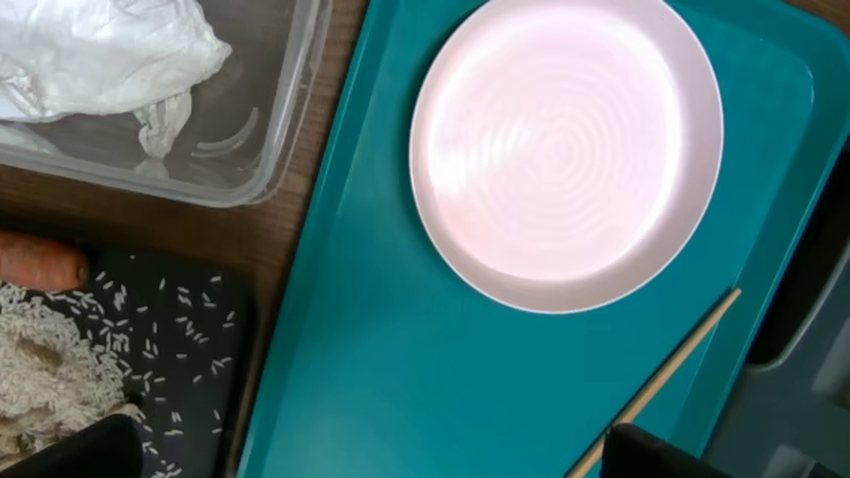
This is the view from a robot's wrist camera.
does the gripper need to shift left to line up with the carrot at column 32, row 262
Yes.
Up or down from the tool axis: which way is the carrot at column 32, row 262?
Down.
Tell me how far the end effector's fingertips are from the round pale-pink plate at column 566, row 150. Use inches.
Roughly 9.8 inches.
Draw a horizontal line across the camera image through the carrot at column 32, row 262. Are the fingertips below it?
Yes.
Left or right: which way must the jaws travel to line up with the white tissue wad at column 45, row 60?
Left.
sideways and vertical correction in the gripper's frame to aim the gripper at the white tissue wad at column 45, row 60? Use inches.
Left: 5.8 inches; up: 2.4 inches.
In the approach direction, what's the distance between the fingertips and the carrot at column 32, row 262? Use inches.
Roughly 5.9 inches.
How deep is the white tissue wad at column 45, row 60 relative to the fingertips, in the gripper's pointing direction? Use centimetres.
Roughly 16.6 centimetres.
